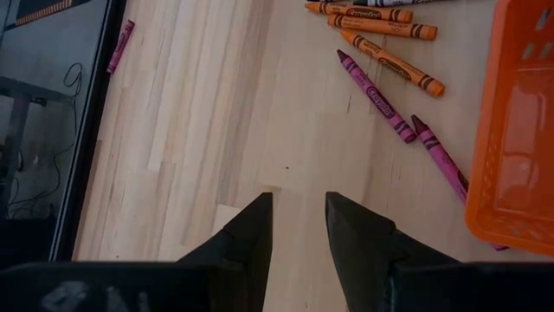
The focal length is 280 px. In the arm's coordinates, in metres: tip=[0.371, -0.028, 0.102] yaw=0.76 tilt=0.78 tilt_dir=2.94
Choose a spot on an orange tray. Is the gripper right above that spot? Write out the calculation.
Orange tray: pixel (511, 199)
Going straight down, the gripper lands at: (368, 218)
Gap right in the picture ≈ 0.081 m
Gap up in the picture ≈ 0.007 m
Picture right, in the arm's axes = (cos(yaw), sin(yaw)) = (cos(0.76), sin(0.76)) = (0.725, 0.689)
Picture up, in the arm's axes = (-sin(yaw), cos(yaw)) = (-0.689, 0.725)
Move = gap right × picture right + gap up × picture up = 0.081 × (0.725, 0.689) + 0.007 × (-0.689, 0.725) = (0.054, 0.061) m
Target = tip + move = (0.371, -0.028) + (0.054, 0.061) = (0.425, 0.033) m
Length of the move = √(0.054² + 0.061²) = 0.081 m
Lined up (within 0.02 m)? 0.081 ≥ 0.02, so no
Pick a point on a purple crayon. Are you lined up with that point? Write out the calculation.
Purple crayon: pixel (396, 121)
Going straight down, the gripper lands at: (368, 218)
Gap right in the picture ≈ 0.027 m
Gap up in the picture ≈ 0.064 m
Picture right, in the arm's axes = (cos(yaw), sin(yaw)) = (cos(0.76), sin(0.76)) = (0.725, 0.689)
Picture up, in the arm's axes = (-sin(yaw), cos(yaw)) = (-0.689, 0.725)
Move = gap right × picture right + gap up × picture up = 0.027 × (0.725, 0.689) + 0.064 × (-0.689, 0.725) = (-0.025, 0.065) m
Target = tip + move = (0.371, -0.028) + (-0.025, 0.065) = (0.346, 0.037) m
Length of the move = √((-0.025)² + 0.065²) = 0.070 m
Lined up (within 0.02 m)? 0.070 ≥ 0.02, so no
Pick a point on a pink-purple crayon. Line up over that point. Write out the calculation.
Pink-purple crayon: pixel (441, 157)
Going straight down, the gripper lands at: (368, 218)
Gap right in the picture ≈ 0.051 m
Gap up in the picture ≈ 0.035 m
Picture right, in the arm's axes = (cos(yaw), sin(yaw)) = (cos(0.76), sin(0.76)) = (0.725, 0.689)
Picture up, in the arm's axes = (-sin(yaw), cos(yaw)) = (-0.689, 0.725)
Move = gap right × picture right + gap up × picture up = 0.051 × (0.725, 0.689) + 0.035 × (-0.689, 0.725) = (0.013, 0.061) m
Target = tip + move = (0.371, -0.028) + (0.013, 0.061) = (0.384, 0.033) m
Length of the move = √(0.013² + 0.061²) = 0.062 m
Lined up already (within 0.02 m)? 0.062 ≥ 0.02, so no
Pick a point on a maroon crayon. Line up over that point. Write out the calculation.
Maroon crayon: pixel (124, 38)
Going straight down, the gripper lands at: (368, 218)
Gap right in the picture ≈ -0.315 m
Gap up in the picture ≈ 0.261 m
Picture right, in the arm's axes = (cos(yaw), sin(yaw)) = (cos(0.76), sin(0.76)) = (0.725, 0.689)
Picture up, in the arm's axes = (-sin(yaw), cos(yaw)) = (-0.689, 0.725)
Move = gap right × picture right + gap up × picture up = -0.315 × (0.725, 0.689) + 0.261 × (-0.689, 0.725) = (-0.408, -0.028) m
Target = tip + move = (0.371, -0.028) + (-0.408, -0.028) = (-0.037, -0.056) m
Length of the move = √((-0.408)² + (-0.028)²) = 0.409 m
Lined up already (within 0.02 m)? 0.409 ≥ 0.02, so no
